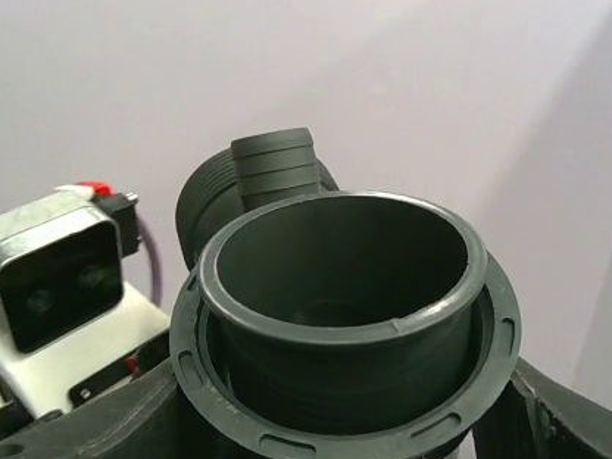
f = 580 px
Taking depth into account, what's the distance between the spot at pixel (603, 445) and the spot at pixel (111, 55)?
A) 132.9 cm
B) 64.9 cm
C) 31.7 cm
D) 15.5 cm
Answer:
B
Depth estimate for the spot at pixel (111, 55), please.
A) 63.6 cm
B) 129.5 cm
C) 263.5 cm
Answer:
A
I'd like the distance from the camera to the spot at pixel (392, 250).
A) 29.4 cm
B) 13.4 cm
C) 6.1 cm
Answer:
B
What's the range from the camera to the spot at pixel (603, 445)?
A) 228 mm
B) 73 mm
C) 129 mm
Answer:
B
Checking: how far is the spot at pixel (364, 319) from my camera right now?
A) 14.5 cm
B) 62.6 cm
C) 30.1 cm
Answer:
A
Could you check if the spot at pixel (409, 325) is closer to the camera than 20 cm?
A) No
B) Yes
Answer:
B
